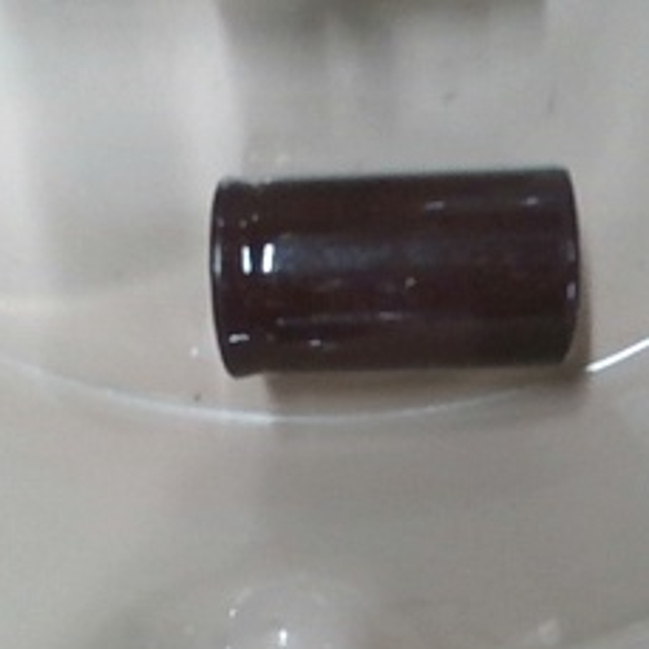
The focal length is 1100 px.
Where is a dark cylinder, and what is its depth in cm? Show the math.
Pixel: (452, 267)
Edge pixels: (211, 280), (579, 265)
Size in the image = sqrt((579 - 211)^2 + (280 - 265)^2) = 368 px
Real size: about 5.8 cm
Distance = focal length * real size / size in the image = 1100 * 5.8 / 368 = 17.3 cm
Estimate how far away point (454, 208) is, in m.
0.171
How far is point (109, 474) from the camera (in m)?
0.170
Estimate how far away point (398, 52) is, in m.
0.171
